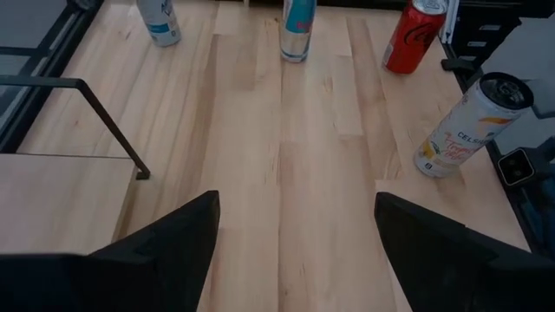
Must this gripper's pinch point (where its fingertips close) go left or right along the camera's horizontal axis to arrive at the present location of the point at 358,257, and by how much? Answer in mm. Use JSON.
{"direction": "right", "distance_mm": 91}

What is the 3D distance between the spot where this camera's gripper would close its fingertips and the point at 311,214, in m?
0.281

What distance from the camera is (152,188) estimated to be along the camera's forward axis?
389mm

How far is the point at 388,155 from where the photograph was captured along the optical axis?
1.438 feet

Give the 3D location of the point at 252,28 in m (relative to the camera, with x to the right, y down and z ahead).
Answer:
(-0.055, -0.272, 0.581)

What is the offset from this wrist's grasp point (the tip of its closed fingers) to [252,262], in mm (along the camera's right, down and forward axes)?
(-43, 109, 237)

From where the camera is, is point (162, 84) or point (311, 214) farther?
point (162, 84)

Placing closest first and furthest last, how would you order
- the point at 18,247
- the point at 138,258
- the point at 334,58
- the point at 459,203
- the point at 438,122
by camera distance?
the point at 138,258 → the point at 18,247 → the point at 459,203 → the point at 438,122 → the point at 334,58

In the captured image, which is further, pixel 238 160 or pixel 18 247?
pixel 238 160

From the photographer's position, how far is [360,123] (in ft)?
1.534

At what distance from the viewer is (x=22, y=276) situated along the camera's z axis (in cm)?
3.5

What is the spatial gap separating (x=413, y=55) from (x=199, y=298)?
0.535 m

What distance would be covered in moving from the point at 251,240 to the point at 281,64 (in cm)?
33.2

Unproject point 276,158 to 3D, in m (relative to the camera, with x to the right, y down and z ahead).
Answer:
(-0.005, -0.001, 0.424)

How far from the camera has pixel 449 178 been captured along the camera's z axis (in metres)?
0.422

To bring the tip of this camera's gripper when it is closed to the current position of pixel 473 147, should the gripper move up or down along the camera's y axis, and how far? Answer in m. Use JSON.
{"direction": "up", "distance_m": 0.033}

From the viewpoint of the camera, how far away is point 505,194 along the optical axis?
414 millimetres

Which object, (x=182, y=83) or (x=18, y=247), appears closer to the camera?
(x=18, y=247)

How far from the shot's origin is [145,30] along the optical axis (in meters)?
0.560

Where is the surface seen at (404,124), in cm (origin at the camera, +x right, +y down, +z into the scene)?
(21.1, -5.8, 47.2)

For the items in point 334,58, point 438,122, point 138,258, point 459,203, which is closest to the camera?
point 138,258

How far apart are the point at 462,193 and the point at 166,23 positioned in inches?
22.28

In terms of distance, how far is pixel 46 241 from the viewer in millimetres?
302

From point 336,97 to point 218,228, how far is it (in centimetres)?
29.7

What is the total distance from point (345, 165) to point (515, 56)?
76.4 centimetres

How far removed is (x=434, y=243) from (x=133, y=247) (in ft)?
0.246

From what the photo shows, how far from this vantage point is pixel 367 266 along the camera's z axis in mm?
352
